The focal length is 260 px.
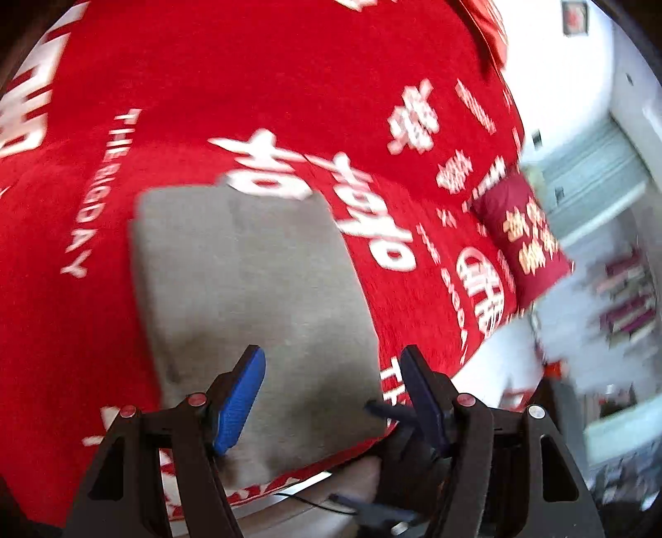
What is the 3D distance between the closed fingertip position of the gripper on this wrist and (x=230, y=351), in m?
0.08

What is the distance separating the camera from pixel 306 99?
0.37m

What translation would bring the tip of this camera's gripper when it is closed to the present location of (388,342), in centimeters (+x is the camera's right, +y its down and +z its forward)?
(7.7, 4.7, 20.7)

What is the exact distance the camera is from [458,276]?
24.03 inches

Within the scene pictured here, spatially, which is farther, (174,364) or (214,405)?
(174,364)

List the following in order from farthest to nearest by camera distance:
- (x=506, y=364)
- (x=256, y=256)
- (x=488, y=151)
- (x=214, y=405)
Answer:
(x=506, y=364) → (x=488, y=151) → (x=256, y=256) → (x=214, y=405)

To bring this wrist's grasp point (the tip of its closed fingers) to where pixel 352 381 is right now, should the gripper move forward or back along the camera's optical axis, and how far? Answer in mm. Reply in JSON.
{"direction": "forward", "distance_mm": 93}

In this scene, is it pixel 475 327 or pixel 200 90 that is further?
pixel 475 327

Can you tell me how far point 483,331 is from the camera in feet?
1.99

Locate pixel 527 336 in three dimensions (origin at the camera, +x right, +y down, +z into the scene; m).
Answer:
(2.732, 0.756, 2.772)

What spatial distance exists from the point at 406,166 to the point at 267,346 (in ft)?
2.08

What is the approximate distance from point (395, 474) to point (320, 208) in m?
0.37

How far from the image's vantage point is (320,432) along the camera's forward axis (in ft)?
0.62

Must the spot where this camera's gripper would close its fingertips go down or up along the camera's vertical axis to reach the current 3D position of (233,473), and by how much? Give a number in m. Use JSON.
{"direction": "down", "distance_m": 0.096}

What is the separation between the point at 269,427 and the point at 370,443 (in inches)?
8.19

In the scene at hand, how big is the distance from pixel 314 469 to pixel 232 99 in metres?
0.53

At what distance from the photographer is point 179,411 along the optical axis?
0.07 m

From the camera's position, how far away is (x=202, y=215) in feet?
0.67

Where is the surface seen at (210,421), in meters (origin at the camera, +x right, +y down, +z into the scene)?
(-0.040, 0.045, 0.068)

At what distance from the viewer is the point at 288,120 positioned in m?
0.39

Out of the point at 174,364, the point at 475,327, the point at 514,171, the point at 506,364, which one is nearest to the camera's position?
the point at 174,364

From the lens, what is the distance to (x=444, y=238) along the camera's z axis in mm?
683

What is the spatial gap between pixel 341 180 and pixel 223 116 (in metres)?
0.27

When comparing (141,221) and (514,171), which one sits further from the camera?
(514,171)

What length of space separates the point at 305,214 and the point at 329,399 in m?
0.20

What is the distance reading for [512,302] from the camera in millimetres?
926

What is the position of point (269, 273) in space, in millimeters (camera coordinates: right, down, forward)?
(-55, -7, 217)
